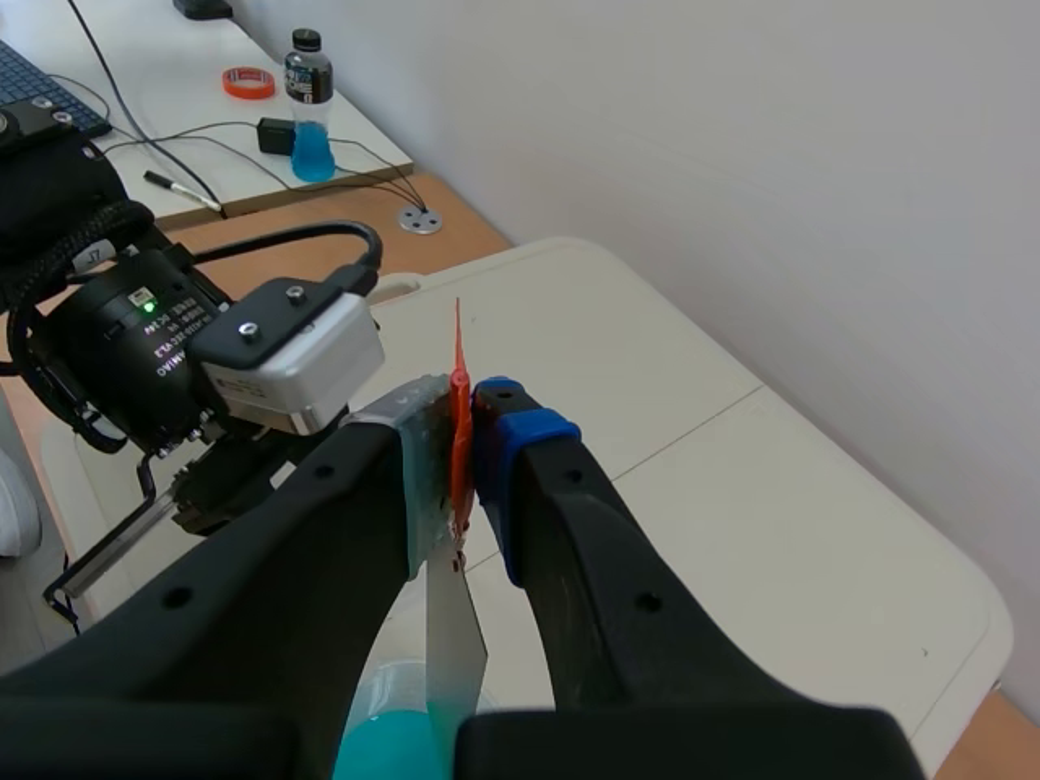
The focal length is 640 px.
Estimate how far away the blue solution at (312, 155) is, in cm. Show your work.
True span ~ 9.3 cm
Edges: (312, 122), (312, 181)
Span in pixels = 181 - 122 = 59 px
Distance from the camera = focal length * true span / span in pixels = 640 * 9.3 / 59 = 100.9 cm
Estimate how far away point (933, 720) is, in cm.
42.2
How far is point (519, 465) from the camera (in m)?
0.100
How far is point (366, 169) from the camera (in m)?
1.124
